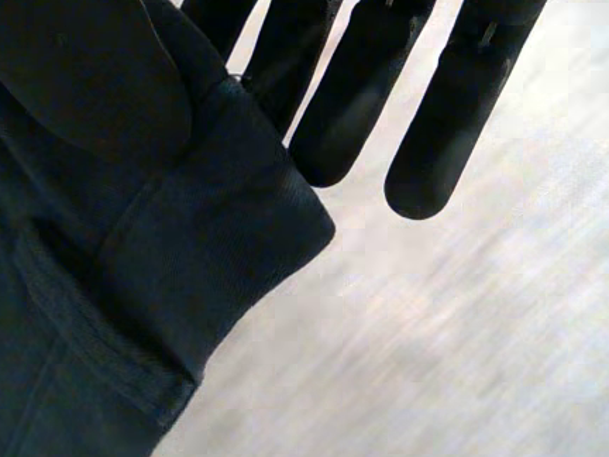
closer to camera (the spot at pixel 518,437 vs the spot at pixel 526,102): the spot at pixel 518,437
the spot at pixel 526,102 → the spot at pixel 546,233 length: 18.0 centimeters
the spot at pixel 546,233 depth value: 64.8 centimeters
